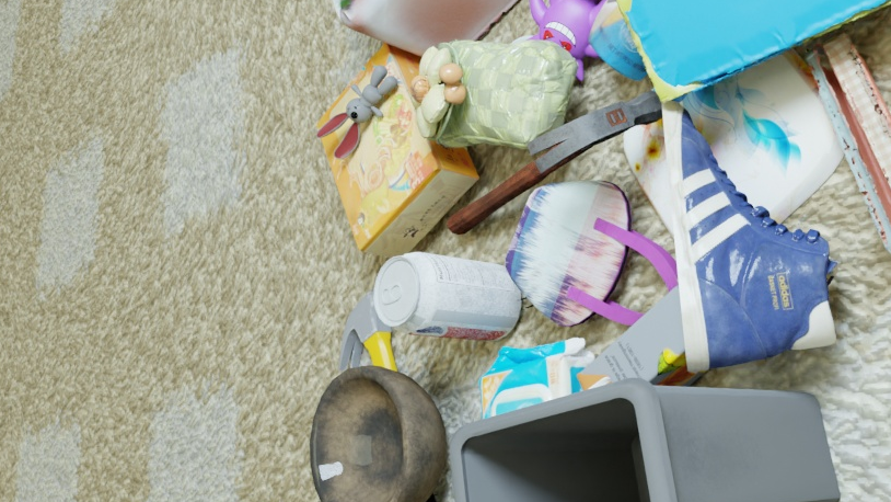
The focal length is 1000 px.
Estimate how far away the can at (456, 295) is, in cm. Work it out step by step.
Edge pixels: (373, 287), (521, 309)
Real span ≈ 14.7 cm
Apparent span = sqrt((521 - 373)^2 + (309 - 287)^2) = 150 px
Depth = focal length * real span / apparent span = 1000 * 14.7 / 150 = 98.0 cm
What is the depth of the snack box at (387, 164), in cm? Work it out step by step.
Edge pixels: (352, 80), (433, 227)
Real span ≈ 18.8 cm
Apparent span = sqrt((433 - 352)^2 + (227 - 80)^2) = 168 px
Depth = focal length * real span / apparent span = 1000 * 18.8 / 168 = 111.9 cm
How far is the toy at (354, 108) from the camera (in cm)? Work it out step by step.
Edge pixels: (396, 78), (334, 156)
Real span ≈ 10.9 cm
Apparent span = sqrt((396 - 334)^2 + (156 - 78)^2) = 100 px
Depth = focal length * real span / apparent span = 1000 * 10.9 / 100 = 109.0 cm
